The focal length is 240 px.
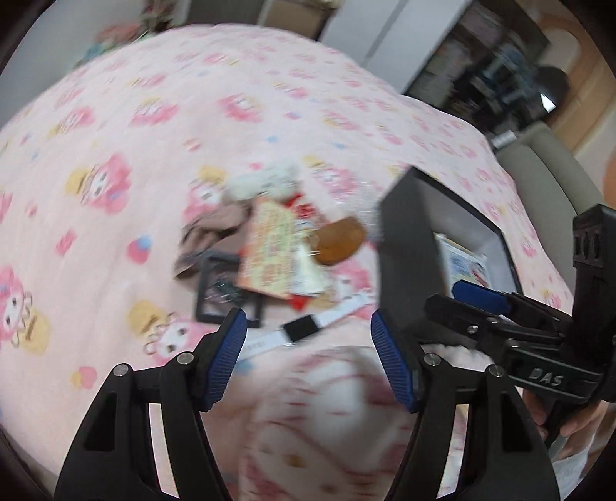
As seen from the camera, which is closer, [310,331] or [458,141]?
[310,331]

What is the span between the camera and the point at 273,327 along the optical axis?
22.8 cm

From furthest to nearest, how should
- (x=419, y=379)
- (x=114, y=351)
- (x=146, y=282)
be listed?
(x=146, y=282) > (x=114, y=351) > (x=419, y=379)

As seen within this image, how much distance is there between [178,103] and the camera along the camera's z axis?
305mm

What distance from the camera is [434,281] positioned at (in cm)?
21.5

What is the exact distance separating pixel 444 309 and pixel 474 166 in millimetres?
951

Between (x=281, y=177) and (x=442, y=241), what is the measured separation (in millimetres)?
299

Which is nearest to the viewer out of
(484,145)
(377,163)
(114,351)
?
(114,351)

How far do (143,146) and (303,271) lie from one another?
0.914 ft

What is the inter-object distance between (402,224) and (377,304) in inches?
4.43

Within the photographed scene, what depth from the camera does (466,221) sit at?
39.0 centimetres

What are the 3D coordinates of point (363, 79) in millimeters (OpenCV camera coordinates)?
(235, -699, 758)

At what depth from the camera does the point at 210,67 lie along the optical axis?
1.175 ft

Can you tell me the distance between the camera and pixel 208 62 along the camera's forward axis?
366 mm

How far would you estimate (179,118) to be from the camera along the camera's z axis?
0.966 feet

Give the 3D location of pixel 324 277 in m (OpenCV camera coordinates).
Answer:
(0.022, 0.030, 0.277)

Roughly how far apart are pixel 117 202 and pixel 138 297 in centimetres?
11.7

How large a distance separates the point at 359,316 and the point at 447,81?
6.665 feet

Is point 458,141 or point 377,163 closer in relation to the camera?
point 377,163

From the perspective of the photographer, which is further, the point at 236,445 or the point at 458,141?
the point at 458,141

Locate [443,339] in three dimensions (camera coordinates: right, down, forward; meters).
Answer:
(0.186, 0.119, 0.264)

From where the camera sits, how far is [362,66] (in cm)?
135.9

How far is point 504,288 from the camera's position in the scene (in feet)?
1.136
